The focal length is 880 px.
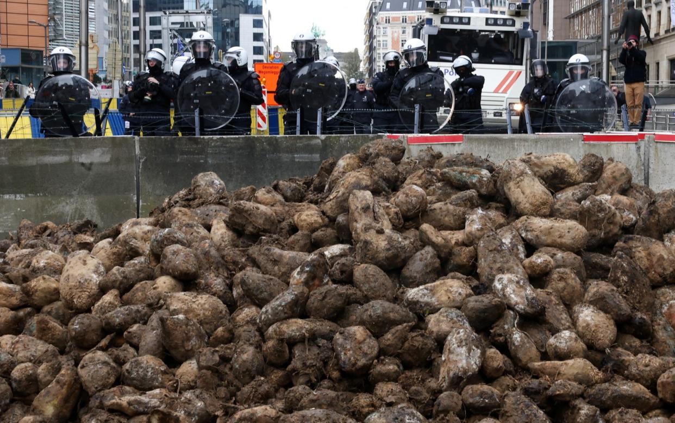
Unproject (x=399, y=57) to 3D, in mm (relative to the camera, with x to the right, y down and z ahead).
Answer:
(999, -2474, 14172)

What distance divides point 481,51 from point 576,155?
35.2 ft

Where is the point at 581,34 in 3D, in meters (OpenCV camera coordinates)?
(18.82, -13.63, 68.00)

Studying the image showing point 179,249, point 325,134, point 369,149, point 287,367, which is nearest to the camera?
point 287,367

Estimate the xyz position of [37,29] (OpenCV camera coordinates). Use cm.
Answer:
(-1988, -1206, 5853)

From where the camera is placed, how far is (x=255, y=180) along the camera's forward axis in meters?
10.4

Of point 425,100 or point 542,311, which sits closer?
point 542,311

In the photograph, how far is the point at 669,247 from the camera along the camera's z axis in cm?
682

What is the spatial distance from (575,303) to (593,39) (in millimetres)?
43752

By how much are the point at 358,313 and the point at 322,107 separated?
620cm

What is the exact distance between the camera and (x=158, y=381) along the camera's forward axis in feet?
18.4

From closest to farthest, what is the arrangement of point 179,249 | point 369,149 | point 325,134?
point 179,249 → point 369,149 → point 325,134

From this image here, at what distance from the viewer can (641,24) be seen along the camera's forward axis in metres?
16.2

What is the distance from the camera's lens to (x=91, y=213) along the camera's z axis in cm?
1023

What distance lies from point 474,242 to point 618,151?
3.58m

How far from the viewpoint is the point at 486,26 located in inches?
787

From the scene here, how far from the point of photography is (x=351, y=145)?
10.3 meters

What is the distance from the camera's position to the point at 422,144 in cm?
991

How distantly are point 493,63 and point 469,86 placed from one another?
698 centimetres

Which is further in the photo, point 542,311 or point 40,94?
point 40,94

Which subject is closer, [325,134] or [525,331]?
[525,331]

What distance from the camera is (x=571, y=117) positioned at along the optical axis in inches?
456

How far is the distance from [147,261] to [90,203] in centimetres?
353
